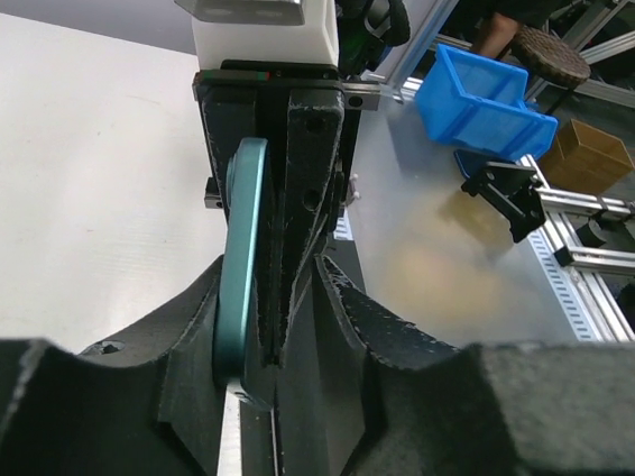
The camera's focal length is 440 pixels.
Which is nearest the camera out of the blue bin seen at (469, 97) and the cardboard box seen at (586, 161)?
The blue bin
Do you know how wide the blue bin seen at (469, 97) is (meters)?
0.25 metres
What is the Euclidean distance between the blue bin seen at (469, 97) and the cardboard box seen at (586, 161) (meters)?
1.91 metres
